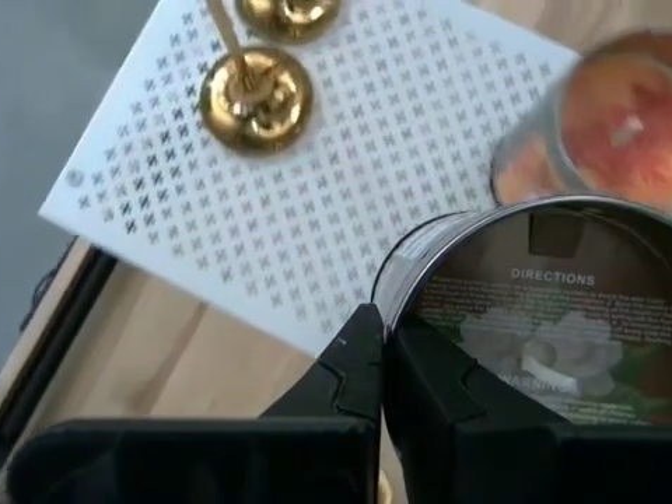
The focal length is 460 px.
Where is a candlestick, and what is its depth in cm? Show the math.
Position in the image: (258, 86)
Opposite edges: (208, 74), (310, 83)
Size in pixels = √((310 − 208)² + (83 − 74)²) = 102 px
True size ≈ 5.8 cm
Distance from the camera = focal length × true size / size in pixels = 460 × 5.8 / 102 = 26.2 cm
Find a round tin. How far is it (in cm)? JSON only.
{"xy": [576, 289], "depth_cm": 11.4}
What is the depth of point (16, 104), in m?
1.35
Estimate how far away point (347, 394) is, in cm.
6.5
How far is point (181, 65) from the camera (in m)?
0.27
